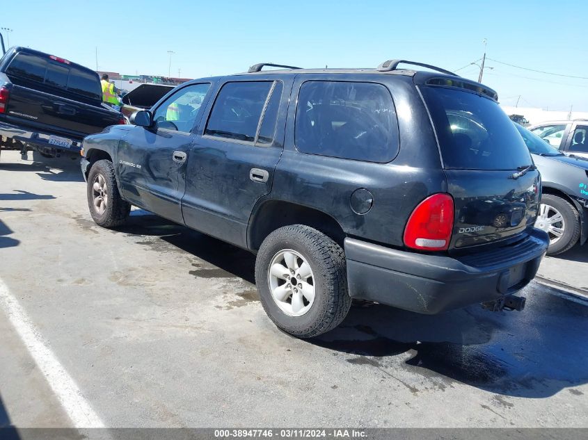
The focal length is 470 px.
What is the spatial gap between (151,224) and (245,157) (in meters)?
2.93

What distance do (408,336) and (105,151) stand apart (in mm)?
3938

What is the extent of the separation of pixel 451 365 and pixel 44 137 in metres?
7.63

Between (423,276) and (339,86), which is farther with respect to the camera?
(339,86)

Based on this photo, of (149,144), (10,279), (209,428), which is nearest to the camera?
(209,428)

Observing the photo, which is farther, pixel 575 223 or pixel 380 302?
pixel 575 223

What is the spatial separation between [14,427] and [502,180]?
313cm

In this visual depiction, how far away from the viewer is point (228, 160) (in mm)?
3783

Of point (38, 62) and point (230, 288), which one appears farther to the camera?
point (38, 62)

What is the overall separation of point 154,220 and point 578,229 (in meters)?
5.51

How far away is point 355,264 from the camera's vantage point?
2963 millimetres

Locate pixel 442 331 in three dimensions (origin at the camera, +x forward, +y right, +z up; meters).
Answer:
(3.73, 1.19, -0.89)

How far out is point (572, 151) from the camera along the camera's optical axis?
26.2 ft

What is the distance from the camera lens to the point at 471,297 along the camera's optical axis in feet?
9.47

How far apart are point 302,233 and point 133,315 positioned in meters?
1.43

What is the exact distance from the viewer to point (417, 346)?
3.44 metres

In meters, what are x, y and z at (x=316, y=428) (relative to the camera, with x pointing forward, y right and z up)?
(2.45, 0.12, -1.09)

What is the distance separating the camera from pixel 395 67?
316cm

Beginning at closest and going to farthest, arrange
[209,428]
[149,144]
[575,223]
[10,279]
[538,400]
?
[209,428] → [538,400] → [10,279] → [149,144] → [575,223]

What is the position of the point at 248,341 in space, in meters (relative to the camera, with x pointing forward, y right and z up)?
(3.28, -0.32, -0.85)

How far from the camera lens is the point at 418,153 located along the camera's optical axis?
278 cm

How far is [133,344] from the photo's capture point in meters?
3.11

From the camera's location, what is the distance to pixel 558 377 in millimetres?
3178
